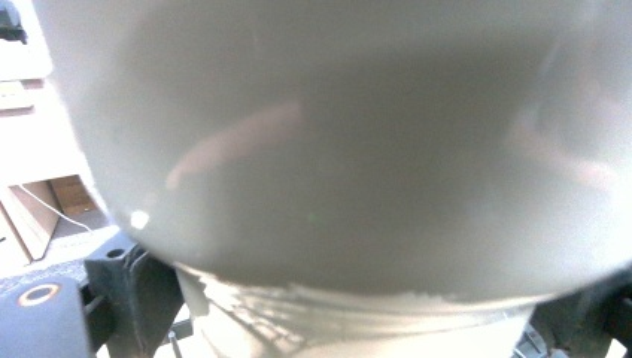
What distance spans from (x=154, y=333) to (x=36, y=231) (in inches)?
62.59

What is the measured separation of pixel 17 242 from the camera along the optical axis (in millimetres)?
1185

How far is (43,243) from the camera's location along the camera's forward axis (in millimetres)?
1304

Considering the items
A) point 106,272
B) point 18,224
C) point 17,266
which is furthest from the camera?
point 17,266

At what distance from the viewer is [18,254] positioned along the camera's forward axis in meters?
1.233

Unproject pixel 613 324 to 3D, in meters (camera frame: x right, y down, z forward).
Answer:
(0.069, 0.034, 0.074)

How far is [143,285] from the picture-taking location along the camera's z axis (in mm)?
75

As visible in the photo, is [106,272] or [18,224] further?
[18,224]

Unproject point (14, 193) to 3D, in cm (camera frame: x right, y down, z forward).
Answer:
(-107.4, 5.0, 114.3)

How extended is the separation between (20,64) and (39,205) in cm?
59.4

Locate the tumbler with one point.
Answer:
(336, 149)

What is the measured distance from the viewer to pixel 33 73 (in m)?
0.990

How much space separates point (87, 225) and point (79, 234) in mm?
50

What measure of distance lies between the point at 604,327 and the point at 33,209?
165.0 centimetres

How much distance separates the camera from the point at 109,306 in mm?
73

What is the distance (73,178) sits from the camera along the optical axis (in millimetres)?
1444

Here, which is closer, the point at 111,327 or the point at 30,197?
the point at 111,327

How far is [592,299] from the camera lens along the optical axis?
7.2 cm
